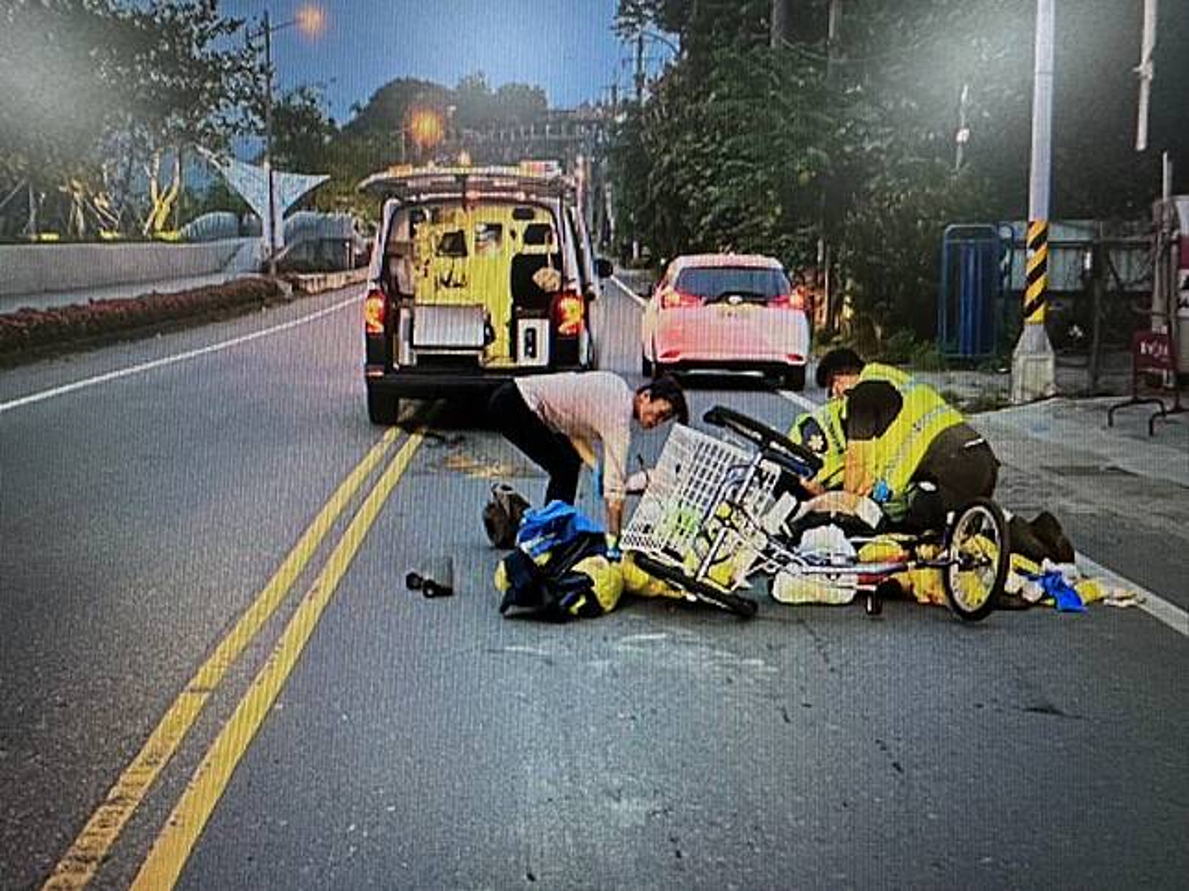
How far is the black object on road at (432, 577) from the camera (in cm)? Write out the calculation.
Edges: (404, 577), (454, 577)
Physical size ≈ 23.7 cm
Apparent size = 454 - 404 = 50 px
Focal length ≈ 1730 px
Distance from the camera = focal length · physical size / apparent size = 1730 · 23.7 / 50 = 820.0 cm
